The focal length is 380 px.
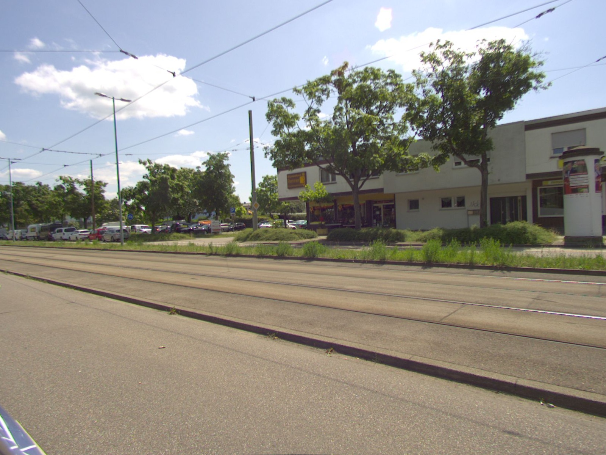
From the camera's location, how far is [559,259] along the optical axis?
30.6 ft

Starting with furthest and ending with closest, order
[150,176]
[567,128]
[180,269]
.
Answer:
[150,176] > [567,128] > [180,269]

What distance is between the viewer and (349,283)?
8315mm

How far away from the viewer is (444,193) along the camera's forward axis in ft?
97.1

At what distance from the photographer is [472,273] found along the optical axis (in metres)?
9.71

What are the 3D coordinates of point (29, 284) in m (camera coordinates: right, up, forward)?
(-8.04, -1.64, 11.00)

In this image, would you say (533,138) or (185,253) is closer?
(185,253)

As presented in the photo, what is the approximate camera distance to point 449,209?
29404mm

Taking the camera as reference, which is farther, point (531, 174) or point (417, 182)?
point (417, 182)

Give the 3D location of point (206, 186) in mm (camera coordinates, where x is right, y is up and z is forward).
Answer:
(-11549, 4816, 45256)

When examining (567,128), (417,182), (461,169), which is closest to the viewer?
(567,128)

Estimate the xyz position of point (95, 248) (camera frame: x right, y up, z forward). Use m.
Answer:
(-14.30, -1.44, 25.80)

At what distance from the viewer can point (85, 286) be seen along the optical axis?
9.67 metres

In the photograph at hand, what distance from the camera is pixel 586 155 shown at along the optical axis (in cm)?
1679

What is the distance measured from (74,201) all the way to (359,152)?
47288mm

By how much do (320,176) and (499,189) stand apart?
15010mm

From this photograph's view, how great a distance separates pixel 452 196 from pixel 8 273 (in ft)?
90.7

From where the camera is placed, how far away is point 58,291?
30.9 feet

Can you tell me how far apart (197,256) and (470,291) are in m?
13.1

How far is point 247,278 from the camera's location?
995 cm

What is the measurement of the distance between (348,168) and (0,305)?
19163mm

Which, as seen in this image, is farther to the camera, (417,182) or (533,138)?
(417,182)

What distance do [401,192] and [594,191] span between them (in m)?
15.8
